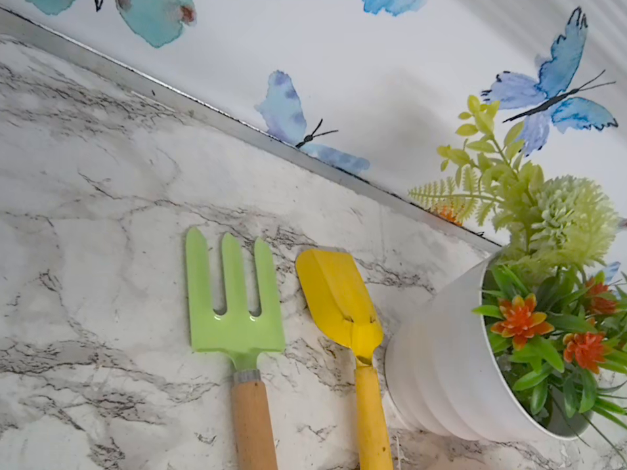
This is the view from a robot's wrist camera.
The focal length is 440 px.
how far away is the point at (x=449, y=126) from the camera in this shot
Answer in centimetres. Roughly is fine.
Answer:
44 cm
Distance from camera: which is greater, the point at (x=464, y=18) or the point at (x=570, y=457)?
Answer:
The point at (x=570, y=457)
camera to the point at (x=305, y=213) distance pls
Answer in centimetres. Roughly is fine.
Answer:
40 cm
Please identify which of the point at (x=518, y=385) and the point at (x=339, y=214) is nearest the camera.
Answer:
The point at (x=518, y=385)
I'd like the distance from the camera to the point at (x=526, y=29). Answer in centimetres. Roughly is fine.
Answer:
37 cm
